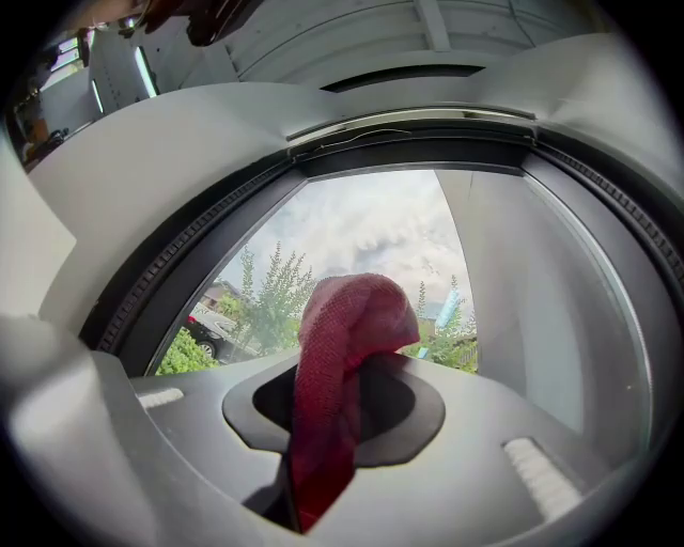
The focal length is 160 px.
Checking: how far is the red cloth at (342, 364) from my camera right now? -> Roughly 6.8 cm.
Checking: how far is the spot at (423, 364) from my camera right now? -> Roughly 6.8 cm.
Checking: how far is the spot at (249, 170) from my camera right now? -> Roughly 33.8 cm.
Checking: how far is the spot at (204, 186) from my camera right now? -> Roughly 25.8 cm.
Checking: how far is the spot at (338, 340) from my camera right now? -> Roughly 6.7 cm.
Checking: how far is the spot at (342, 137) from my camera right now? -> Roughly 36.6 cm.
